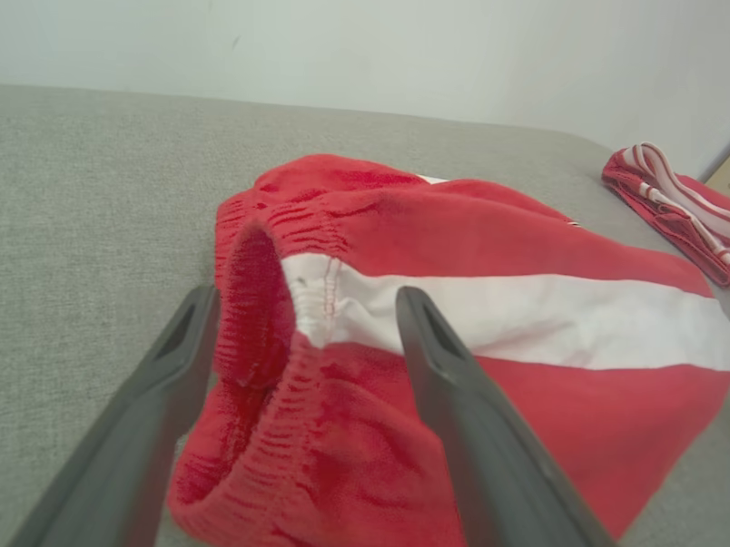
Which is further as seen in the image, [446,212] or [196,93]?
[196,93]

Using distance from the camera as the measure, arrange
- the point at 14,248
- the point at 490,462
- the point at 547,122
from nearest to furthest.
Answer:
the point at 490,462 < the point at 14,248 < the point at 547,122

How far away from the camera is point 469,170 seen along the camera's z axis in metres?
0.382

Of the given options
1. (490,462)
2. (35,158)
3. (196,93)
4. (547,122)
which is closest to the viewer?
(490,462)

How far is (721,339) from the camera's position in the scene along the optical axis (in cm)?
22.9

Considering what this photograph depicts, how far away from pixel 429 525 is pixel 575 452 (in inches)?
2.53

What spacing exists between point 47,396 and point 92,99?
0.827 feet

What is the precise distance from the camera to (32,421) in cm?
12.4

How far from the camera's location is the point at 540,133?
56.2 centimetres

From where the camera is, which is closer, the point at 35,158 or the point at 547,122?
the point at 35,158

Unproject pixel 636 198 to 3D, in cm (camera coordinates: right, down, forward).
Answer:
(24.9, -7.0, 44.8)

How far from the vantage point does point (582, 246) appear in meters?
0.196

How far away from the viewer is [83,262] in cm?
17.2

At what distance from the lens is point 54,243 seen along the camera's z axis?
17.4cm

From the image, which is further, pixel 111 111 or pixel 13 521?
pixel 111 111

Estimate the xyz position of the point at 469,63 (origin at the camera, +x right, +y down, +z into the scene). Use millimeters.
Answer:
(155, -315, 694)

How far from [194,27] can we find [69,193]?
0.371 m

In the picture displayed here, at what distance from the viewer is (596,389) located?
0.177 metres

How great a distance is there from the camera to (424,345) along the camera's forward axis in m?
0.090

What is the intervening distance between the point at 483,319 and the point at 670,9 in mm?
924

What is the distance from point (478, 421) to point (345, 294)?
0.182ft

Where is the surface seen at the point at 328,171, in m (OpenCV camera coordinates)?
(-0.019, -0.051, 0.222)

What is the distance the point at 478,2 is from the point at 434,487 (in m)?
0.675
